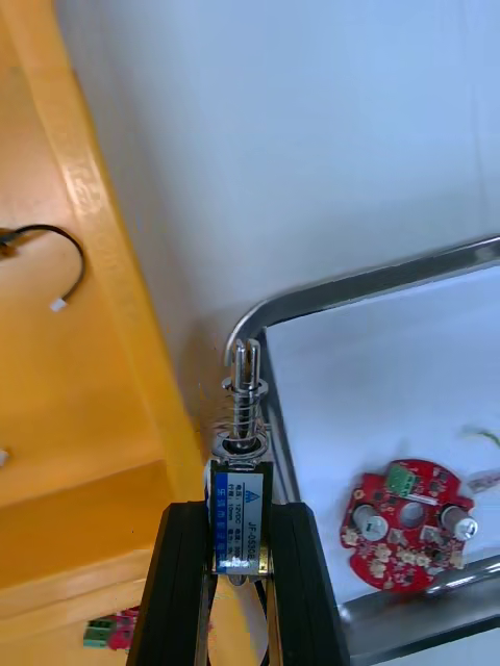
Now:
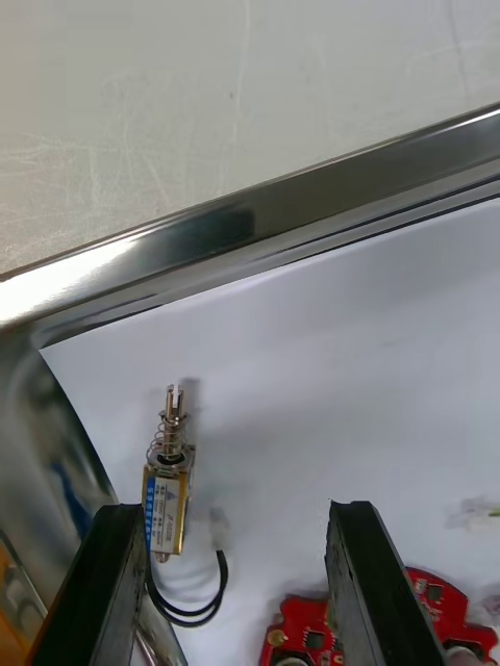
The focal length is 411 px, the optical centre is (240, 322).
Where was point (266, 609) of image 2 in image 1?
[352, 480]
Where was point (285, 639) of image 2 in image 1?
[364, 495]
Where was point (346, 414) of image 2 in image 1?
[407, 373]
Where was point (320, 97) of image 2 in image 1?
[412, 210]
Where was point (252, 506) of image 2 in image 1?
[352, 420]
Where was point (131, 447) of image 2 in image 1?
[295, 384]
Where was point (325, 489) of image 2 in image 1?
[391, 413]
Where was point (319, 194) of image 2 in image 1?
[420, 268]
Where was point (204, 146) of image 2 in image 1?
[353, 230]
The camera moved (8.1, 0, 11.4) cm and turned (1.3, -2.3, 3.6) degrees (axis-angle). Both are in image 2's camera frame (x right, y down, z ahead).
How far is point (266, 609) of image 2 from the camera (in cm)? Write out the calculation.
Same point in image 1: (352, 480)
Lens distortion: small
With the camera's turn undone = (352, 480) rotated by (-1.3, 2.3, -3.6) degrees = (381, 485)
Shift in y = 485 - 609 = -124 px
Pixels from centre = 485 - 322 = 163 px
Depth = (focal length * move down - pixels from centre * move ahead) / shift = (411 * 0 - 163 * 11.4) / (-124) = (0 - 1858.2) / (-124) = -1858.2 / (-124) = 15.0 cm
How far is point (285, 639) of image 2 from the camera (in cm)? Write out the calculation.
Same point in image 1: (364, 495)
Lens distortion: small
With the camera's turn undone = (364, 495) rotated by (-1.3, 2.3, -3.6) degrees = (395, 500)
Shift in y = 500 - 639 = -139 px
Pixels from centre = 500 - 322 = 178 px
Depth = (focal length * move down - pixels from centre * move ahead) / shift = (411 * 0 - 178 * 11.4) / (-139) = (0 - 2029.2) / (-139) = -2029.2 / (-139) = 14.6 cm
